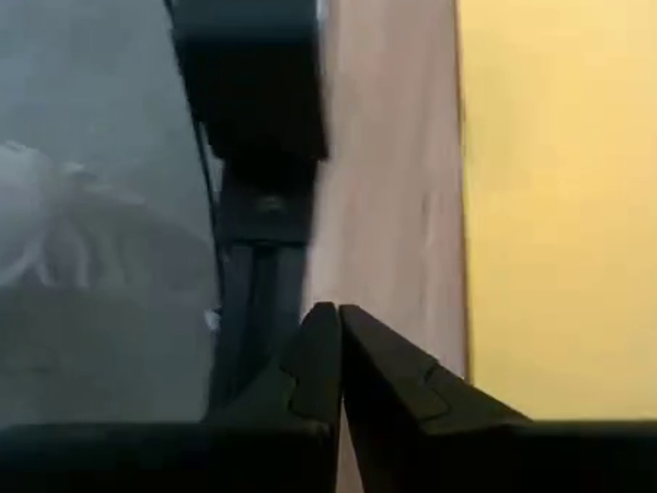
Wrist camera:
The camera is separated from pixel (245, 116) by 97 mm.
In camera coordinates, pixel (271, 6) has a depth of 80 mm.
Measured point to point, pixel (229, 60) and pixel (322, 335) are 53 mm apart.
Going straight from pixel (245, 116) to pixel (271, 6) covers 24 mm.
Pixel (238, 96) lies at roughly 92 mm from the camera.
In camera coordinates, pixel (322, 335) has a depth of 84 mm.
For pixel (283, 218) versus pixel (229, 60), the deeper object is pixel (283, 218).
Between pixel (238, 96) and pixel (283, 218), the distance is 30 mm.
